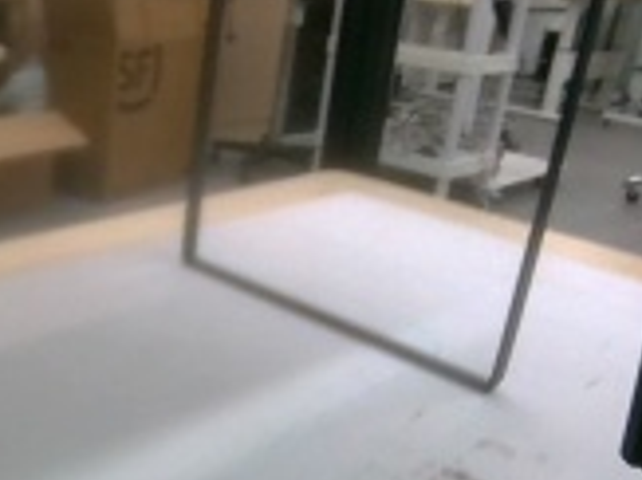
[request] Estimate the true distance between the spot at (352, 68) and the spot at (612, 241). I need it in feet.
[reply] 5.5
[request] Which has the lower depth value, the spot at (561, 190) or the spot at (352, 68)?
[reply] spot at (352, 68)
[request] The spot at (403, 238) is how far from the spot at (61, 92)? I need it in feet.
[reply] 6.6
[request] Is it the case that the spot at (104, 53) lies farther from the camera than the spot at (403, 238)?
[reply] Yep.
